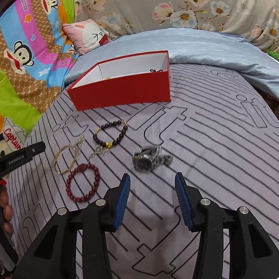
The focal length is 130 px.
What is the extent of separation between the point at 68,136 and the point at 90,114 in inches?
2.71

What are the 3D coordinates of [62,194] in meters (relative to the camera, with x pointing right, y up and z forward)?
(-0.123, -0.084, 0.172)

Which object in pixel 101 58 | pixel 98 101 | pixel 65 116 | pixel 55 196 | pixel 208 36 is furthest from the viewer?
pixel 208 36

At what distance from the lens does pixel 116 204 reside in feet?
0.251

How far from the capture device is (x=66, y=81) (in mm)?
482

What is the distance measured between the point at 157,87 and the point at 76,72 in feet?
1.376

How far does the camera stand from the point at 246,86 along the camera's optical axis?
0.250 metres

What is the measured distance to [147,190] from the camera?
0.503ft

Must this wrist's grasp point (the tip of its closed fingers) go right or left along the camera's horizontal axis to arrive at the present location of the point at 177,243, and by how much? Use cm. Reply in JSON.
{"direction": "right", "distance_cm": 2.3}

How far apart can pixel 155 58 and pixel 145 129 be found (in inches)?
10.03

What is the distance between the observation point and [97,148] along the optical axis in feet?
0.703

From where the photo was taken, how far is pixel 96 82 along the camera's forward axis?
23.5 centimetres

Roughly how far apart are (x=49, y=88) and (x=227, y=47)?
87.3 cm

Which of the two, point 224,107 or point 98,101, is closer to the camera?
point 224,107

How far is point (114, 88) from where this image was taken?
0.798 feet

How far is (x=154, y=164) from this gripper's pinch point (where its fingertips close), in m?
0.041

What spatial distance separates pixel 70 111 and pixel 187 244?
0.370 metres

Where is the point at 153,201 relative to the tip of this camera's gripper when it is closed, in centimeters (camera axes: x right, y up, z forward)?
(0.2, -3.1, 1.5)

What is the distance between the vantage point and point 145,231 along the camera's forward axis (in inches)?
4.77

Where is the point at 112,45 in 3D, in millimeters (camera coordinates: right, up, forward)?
(-206, 652, 741)

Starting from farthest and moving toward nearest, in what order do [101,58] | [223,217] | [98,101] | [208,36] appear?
[208,36] → [101,58] → [98,101] → [223,217]

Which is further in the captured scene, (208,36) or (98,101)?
(208,36)

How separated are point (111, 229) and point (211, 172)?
136 millimetres

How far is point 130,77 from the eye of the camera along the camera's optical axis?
0.718ft

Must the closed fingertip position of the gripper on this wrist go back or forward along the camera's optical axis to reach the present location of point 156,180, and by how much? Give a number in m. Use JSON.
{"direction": "forward", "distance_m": 0.032}

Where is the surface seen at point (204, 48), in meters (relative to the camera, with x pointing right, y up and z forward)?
(0.260, 0.388, 0.413)

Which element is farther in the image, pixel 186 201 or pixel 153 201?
pixel 153 201
